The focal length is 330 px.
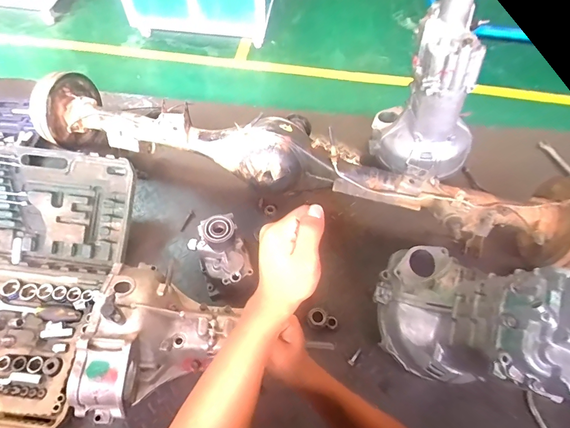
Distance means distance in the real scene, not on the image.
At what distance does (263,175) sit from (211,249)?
0.236m

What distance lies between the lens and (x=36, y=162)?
991mm

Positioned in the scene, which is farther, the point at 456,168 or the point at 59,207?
the point at 456,168

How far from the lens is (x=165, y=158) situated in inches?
41.70

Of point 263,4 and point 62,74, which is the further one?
point 263,4

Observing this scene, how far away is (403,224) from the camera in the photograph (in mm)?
957

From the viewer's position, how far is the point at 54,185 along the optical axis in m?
0.838

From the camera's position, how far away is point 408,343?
0.718m

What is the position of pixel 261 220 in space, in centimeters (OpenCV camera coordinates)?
(-7.4, 2.0, 99.9)

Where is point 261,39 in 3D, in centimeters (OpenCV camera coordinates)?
(-19.6, -138.1, 262.7)

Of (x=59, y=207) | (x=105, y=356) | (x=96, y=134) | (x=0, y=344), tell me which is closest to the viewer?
(x=105, y=356)

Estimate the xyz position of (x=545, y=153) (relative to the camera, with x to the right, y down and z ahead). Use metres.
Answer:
(0.955, -0.223, 1.266)

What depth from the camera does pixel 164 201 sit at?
3.328 ft

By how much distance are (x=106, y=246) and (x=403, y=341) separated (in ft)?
2.458

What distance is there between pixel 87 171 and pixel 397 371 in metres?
0.923

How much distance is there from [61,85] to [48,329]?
0.684m

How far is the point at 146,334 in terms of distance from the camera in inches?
23.02

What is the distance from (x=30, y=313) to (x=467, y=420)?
1027 millimetres

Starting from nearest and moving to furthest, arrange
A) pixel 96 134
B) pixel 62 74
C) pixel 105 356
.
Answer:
pixel 105 356, pixel 62 74, pixel 96 134

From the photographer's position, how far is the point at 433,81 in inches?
35.03

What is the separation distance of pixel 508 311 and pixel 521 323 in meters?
0.023

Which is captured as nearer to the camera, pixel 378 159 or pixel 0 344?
pixel 0 344

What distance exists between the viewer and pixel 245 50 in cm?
261.5
